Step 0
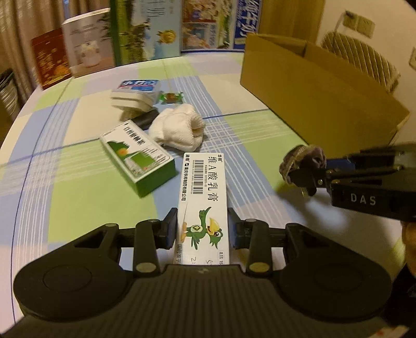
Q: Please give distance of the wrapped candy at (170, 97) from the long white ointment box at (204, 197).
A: 25.8 cm
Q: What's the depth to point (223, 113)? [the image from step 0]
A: 34.0 cm
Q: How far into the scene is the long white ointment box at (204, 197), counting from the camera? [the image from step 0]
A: 14.6 cm
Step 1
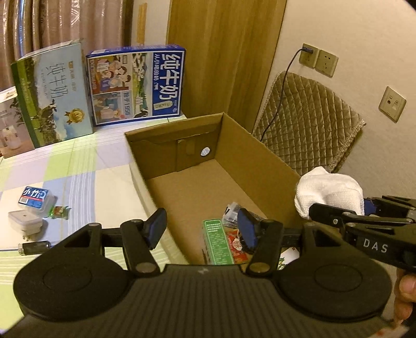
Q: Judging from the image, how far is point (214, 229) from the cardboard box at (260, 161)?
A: 15.4 cm
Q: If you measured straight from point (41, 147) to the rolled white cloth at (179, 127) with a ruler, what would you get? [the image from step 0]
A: 26.6 cm
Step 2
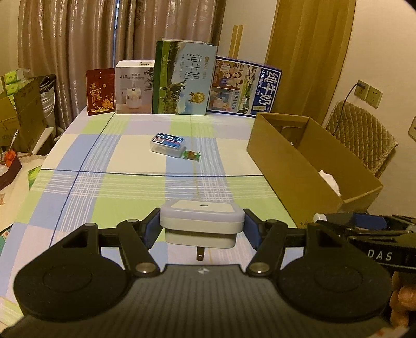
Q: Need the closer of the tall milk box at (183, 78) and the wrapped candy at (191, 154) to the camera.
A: the wrapped candy
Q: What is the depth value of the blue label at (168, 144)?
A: 48.5 cm
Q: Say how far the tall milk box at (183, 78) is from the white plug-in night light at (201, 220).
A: 58.9 cm
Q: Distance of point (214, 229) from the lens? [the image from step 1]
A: 27.4 cm
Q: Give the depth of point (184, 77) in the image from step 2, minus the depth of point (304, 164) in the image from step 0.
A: 43.7 cm
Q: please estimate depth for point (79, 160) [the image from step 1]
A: 41.9 cm
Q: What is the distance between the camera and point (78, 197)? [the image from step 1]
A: 34.1 cm
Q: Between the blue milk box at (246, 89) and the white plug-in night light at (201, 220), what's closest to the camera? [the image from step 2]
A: the white plug-in night light
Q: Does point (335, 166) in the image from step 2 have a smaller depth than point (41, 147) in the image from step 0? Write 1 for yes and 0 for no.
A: 0
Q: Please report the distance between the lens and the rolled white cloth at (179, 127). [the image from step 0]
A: 23.4 cm
